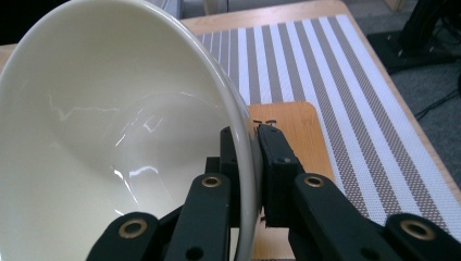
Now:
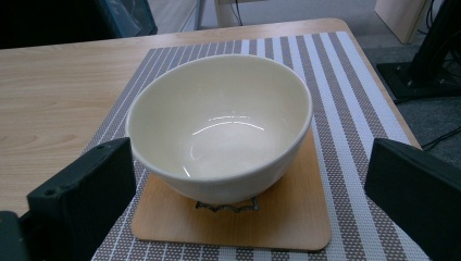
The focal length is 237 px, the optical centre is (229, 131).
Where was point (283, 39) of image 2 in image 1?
[281, 26]
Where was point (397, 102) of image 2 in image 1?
[388, 73]
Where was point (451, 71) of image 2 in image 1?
[441, 38]
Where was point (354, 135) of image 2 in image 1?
[363, 132]
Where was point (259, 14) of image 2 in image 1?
out of view
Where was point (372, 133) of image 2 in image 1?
[380, 129]
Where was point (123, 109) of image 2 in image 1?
hidden
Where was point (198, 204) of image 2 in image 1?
hidden
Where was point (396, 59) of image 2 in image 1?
[386, 28]
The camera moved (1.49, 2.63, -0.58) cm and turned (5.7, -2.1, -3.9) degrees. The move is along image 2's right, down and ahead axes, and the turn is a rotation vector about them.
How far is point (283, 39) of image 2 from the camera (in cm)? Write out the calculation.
Same point in image 1: (281, 26)
Lens distortion: small
Corrected for the turn = (281, 26) rotated by (-5.7, 2.1, 3.9) degrees = (294, 56)
Shift in y = 56 - 39 = 17 px
Pixels from centre = 56 - 131 = -75 px
Depth = (focal length × move down - pixels from centre × move ahead) / shift = (237 × 2.63 - (-75) × (-0.58)) / 17 = (623.31 - 43.5) / 17 = 579.81 / 17 = 34.1 cm
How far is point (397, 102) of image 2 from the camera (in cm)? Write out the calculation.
Same point in image 1: (388, 73)
Lens distortion: small
Corrected for the turn = (388, 73) rotated by (-5.7, 2.1, 3.9) degrees = (401, 108)
Shift in y = 108 - 102 = 6 px, too small to triangulate
Depth ≈ 112.8 cm
